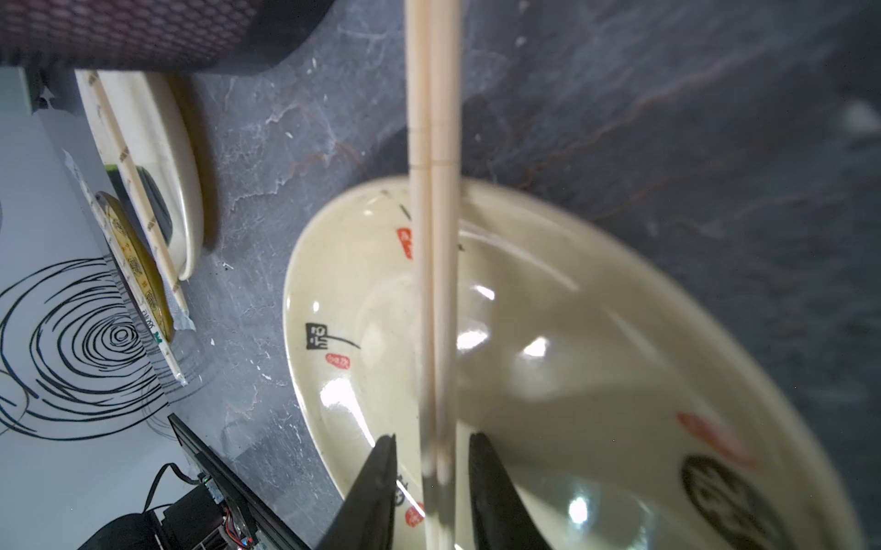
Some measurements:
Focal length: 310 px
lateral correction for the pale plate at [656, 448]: Right: 44 millimetres
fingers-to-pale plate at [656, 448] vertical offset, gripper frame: Up: 32 millimetres
